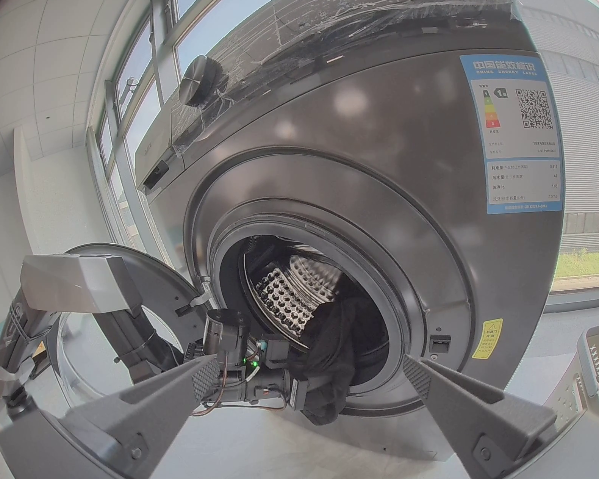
### Camera-to-surface at (421,130) range in millimeters? A rough figure will do.
108 millimeters

### How far would I have to move to get from the surface at (435,251) to the surface at (421,130) in a straight line in millimeters? A rough figure will do.
89 millimeters

### If I drew a straight line from the surface at (232,111) to the surface at (439,293), how long would it be in millimeters? A rough figure will do.
254 millimeters

### What's the z-distance of the surface at (439,293) from the camera in millimeters? A rough figure will do.
142 millimeters

### Is it the surface at (435,251) or the surface at (358,391) that's farther from the camera?
The surface at (358,391)

### Of the surface at (232,111) and the surface at (400,127), which one is farther from the camera?
The surface at (232,111)

### How far is the surface at (211,89) from where the picture was taken in millimeters? A rough figure will do.
168 millimeters

